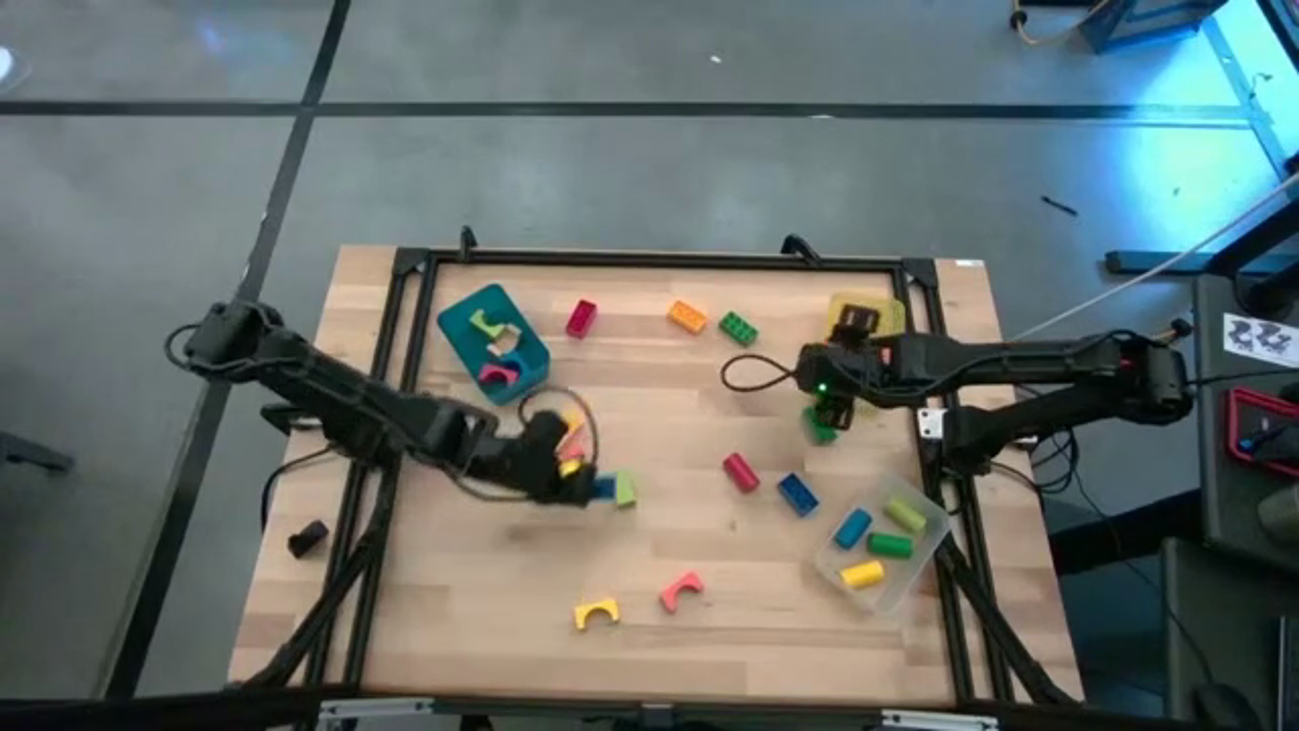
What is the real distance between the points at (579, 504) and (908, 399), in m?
0.409
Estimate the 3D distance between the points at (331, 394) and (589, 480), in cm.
30.4
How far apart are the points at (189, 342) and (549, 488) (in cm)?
42.9
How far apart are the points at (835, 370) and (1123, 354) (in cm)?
31.8
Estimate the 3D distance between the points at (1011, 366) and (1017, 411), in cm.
17.6
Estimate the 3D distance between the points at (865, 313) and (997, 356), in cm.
20.9
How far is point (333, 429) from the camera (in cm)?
88.5
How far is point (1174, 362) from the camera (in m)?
0.697
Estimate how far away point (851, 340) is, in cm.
92.8
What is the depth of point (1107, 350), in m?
0.679
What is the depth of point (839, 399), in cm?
93.1
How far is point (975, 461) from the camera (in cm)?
91.4
